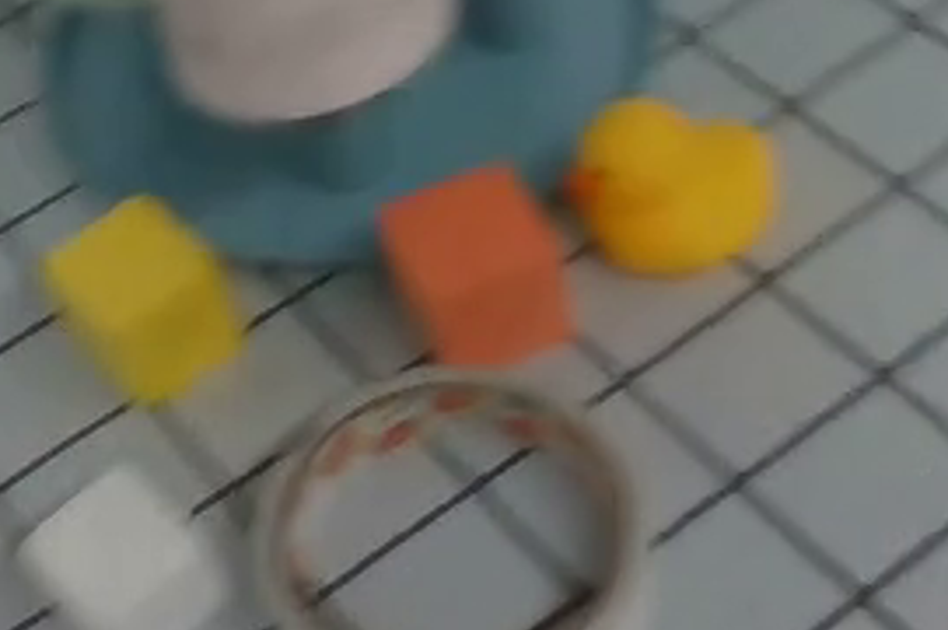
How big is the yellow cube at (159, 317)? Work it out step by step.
Physical span: about 4.7 cm
Edges: (95, 221), (198, 375)
Span in the image = sqrt((198 - 95)^2 + (375 - 221)^2) = 185 px
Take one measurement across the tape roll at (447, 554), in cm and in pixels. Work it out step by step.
Physical span: about 8.9 cm
Edges: (257, 554), (645, 554)
Span in the image = 645 - 257 = 388 px
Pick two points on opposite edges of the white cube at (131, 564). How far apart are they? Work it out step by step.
Physical span: about 3.3 cm
Edges: (71, 619), (183, 518)
Span in the image = sqrt((183 - 71)^2 + (619 - 518)^2) = 151 px
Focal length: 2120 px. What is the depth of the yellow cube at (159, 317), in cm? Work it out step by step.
Distance = focal length * physical span / span in the image = 2120 * 4.7 / 185 = 53.9 cm
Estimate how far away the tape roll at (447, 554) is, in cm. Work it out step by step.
Distance = focal length * physical span / span in the image = 2120 * 8.9 / 388 = 48.6 cm
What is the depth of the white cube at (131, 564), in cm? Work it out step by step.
Distance = focal length * physical span / span in the image = 2120 * 3.3 / 151 = 46.3 cm
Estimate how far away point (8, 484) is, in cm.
53.4
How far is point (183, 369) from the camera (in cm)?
54.2
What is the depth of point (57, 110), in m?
0.625
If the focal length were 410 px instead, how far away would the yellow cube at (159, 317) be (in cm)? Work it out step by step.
Distance = focal length * physical span / span in the image = 410 * 4.7 / 185 = 10.4 cm
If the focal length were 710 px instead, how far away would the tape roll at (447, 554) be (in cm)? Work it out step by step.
Distance = focal length * physical span / span in the image = 710 * 8.9 / 388 = 16.3 cm
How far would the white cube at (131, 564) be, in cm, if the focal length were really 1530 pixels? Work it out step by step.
Distance = focal length * physical span / span in the image = 1530 * 3.3 / 151 = 33.4 cm
